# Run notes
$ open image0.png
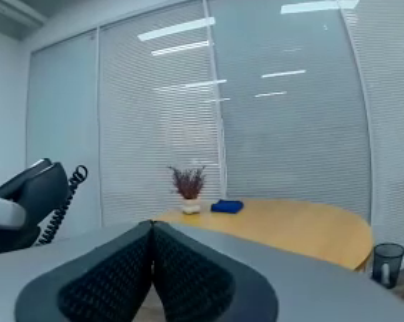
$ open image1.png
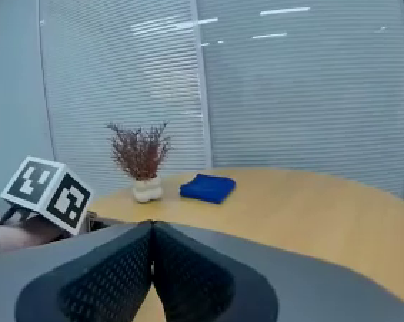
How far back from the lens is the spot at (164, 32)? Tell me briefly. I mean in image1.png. Roughly 0.91 m from the viewpoint.
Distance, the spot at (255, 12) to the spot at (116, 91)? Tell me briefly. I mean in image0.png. Best guess: 1.31 m.
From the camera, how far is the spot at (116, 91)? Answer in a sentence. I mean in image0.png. The depth is 1.67 m.
